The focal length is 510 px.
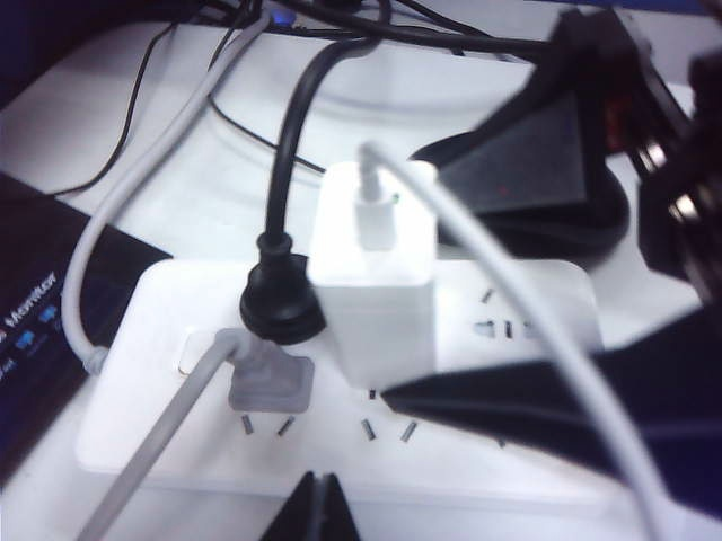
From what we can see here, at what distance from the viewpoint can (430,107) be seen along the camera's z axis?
0.308 m

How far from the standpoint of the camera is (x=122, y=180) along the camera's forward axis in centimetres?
27.8

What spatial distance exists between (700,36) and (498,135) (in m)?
0.375

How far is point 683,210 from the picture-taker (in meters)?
0.128

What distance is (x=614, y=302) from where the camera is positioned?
0.729 ft

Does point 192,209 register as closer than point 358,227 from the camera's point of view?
No

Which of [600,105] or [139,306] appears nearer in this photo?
[600,105]

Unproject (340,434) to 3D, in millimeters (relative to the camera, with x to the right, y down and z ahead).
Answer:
(-10, 55, 172)

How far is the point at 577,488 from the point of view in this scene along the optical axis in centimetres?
15.7

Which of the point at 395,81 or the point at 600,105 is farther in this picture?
the point at 395,81

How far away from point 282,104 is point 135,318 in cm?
17.8

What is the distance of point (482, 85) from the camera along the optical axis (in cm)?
31.5

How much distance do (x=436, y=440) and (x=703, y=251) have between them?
9.5 centimetres

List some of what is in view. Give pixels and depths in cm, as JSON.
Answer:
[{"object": "round black plug", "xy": [280, 299], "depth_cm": 18.1}, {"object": "small grey-white plug", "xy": [271, 377], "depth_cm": 16.0}, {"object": "socket", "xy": [148, 326], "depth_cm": 20.0}, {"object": "charger", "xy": [372, 283], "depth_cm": 12.3}]

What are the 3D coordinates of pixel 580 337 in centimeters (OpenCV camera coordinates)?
(7.5, 2.4, 18.4)

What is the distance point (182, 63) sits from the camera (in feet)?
1.194

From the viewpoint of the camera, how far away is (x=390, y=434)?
0.561 feet

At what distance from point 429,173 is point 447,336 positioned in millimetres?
71
